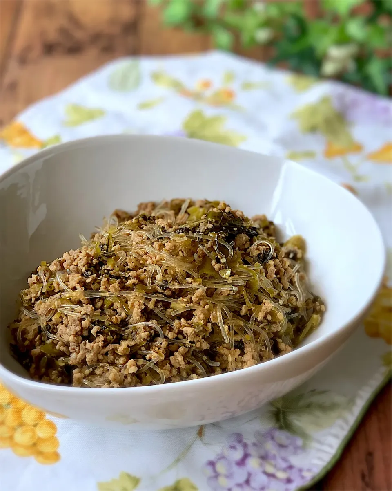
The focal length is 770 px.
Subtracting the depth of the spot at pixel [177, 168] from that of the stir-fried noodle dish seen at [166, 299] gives -8.6 cm.
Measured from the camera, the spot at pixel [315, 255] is 40.1 cm away.
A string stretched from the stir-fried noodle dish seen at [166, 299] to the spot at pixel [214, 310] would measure 2.2 cm.
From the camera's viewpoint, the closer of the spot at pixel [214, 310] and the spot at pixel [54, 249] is the spot at pixel [214, 310].
